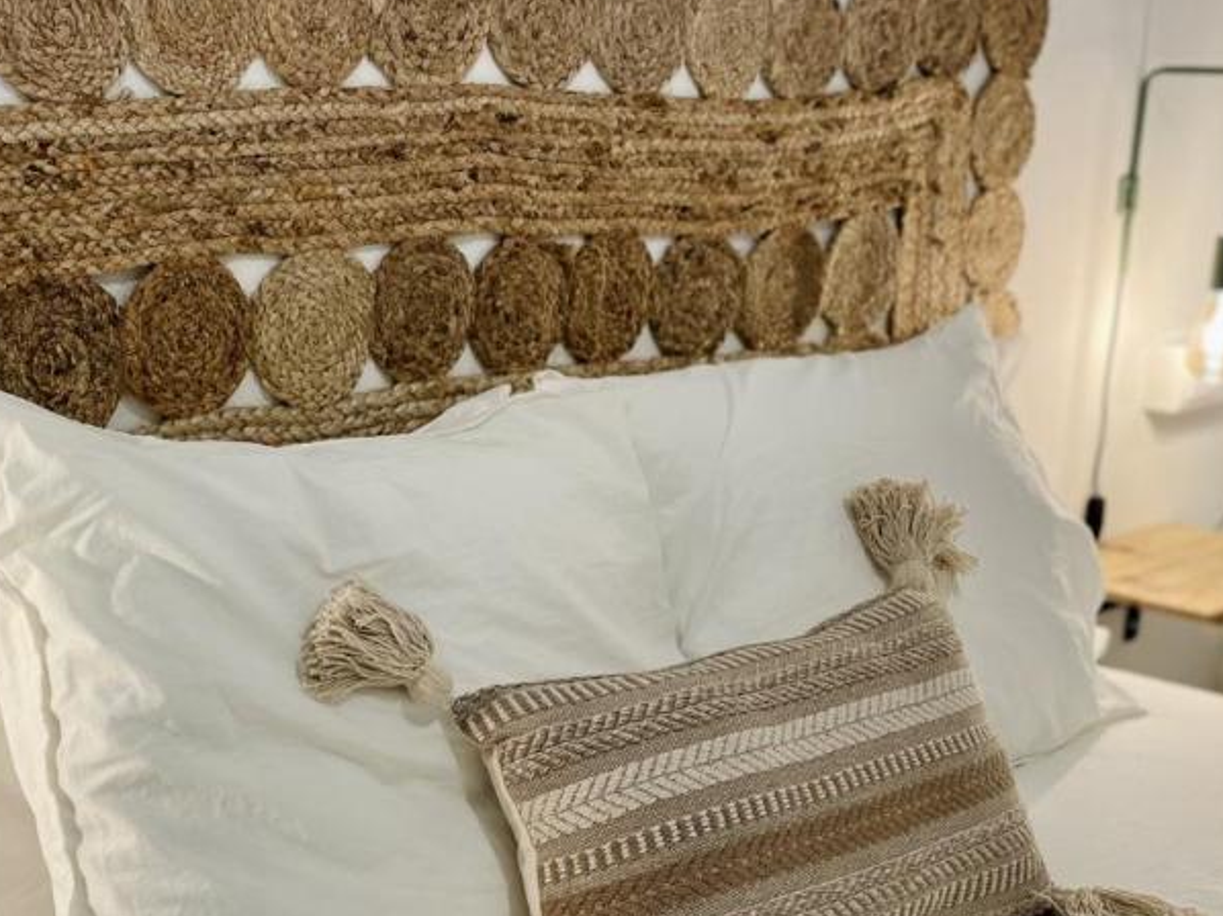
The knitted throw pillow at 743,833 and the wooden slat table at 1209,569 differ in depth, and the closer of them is the knitted throw pillow.
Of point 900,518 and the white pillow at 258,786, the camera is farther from point 900,518.
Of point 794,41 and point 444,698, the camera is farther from point 794,41.
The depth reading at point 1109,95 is 9.0 feet.
